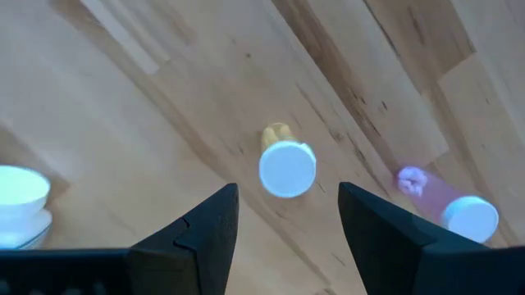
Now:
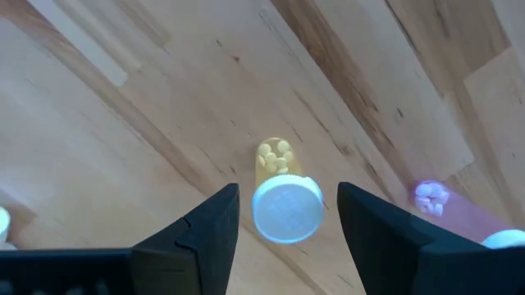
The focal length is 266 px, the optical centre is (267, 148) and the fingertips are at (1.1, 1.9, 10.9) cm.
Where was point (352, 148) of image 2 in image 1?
[344, 136]
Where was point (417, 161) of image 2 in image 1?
[401, 148]
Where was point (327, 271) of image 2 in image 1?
[322, 251]
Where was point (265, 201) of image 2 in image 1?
[270, 161]
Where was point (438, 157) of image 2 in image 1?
[418, 146]
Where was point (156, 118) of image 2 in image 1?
[179, 104]
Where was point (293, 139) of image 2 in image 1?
[293, 126]
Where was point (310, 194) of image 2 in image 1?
[307, 156]
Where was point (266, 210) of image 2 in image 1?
[269, 168]
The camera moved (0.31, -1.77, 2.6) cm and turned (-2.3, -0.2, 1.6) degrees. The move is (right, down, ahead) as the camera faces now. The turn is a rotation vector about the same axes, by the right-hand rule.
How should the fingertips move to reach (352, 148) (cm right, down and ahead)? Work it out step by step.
Match in image 1: (344, 136)
Lens distortion: small
With the camera's turn undone = (344, 136) rotated by (2.3, 0.2, -1.6) degrees = (345, 123)
Parallax in y = 123 - 148 = -25 px
Pixels from centre = 123 - 148 = -25 px
Depth = (focal length * move down - pixels from centre * move ahead) / parallax = (266 * (-1.77) - (-25) * 2.6) / (-25) = (-470.82 - (-65)) / (-25) = -405.82 / (-25) = 16.2 cm
Right of the camera = (x - centre x) * depth / focal length = (352 - 267) * 16.2 / 266 = 5.2 cm
Down from the camera = (y - centre y) * depth / focal length = (148 - 148) * 16.2 / 266 = 0.0 cm
From the fingertips = (right, down, depth) - fingertips = (5.2, 0.0, 16.2) - (1.1, 1.9, 10.9) = (4.1, -1.9, 5.3) cm
Would closing now pinch that exact spot? no
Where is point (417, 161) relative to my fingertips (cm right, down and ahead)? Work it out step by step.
Match in image 1: (401, 148)
Lens distortion: small
With the camera's turn undone = (401, 148) rotated by (2.3, 0.2, -1.6) degrees = (402, 134)
Parallax in y = 134 - 161 = -27 px
Pixels from centre = 134 - 148 = -14 px
Depth = (focal length * move down - pixels from centre * move ahead) / parallax = (266 * (-1.77) - (-14) * 2.6) / (-27) = (-470.82 - (-36.4)) / (-27) = -434.42 / (-27) = 16.1 cm
Right of the camera = (x - centre x) * depth / focal length = (417 - 267) * 16.1 / 266 = 9.1 cm
Down from the camera = (y - centre y) * depth / focal length = (161 - 148) * 16.1 / 266 = 0.8 cm
From the fingertips = (right, down, depth) - fingertips = (9.1, 0.8, 16.1) - (1.1, 1.9, 10.9) = (8.0, -1.1, 5.2) cm
Would closing now pinch that exact spot? no
